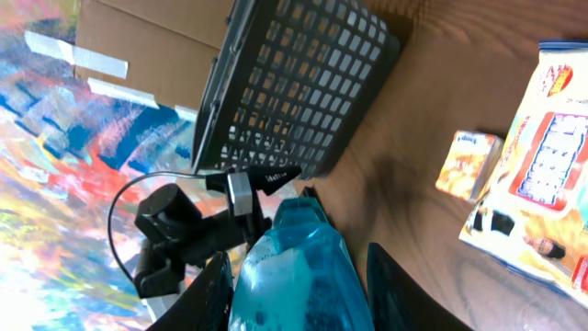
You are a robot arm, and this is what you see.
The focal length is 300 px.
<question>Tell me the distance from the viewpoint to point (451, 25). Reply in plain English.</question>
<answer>Maybe 43.1 cm.</answer>
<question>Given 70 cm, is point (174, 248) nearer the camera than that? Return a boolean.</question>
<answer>True</answer>
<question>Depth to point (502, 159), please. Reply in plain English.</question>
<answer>Its depth is about 29.6 cm.</answer>
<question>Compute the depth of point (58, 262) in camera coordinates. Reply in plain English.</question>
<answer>Somewhere near 109.8 cm.</answer>
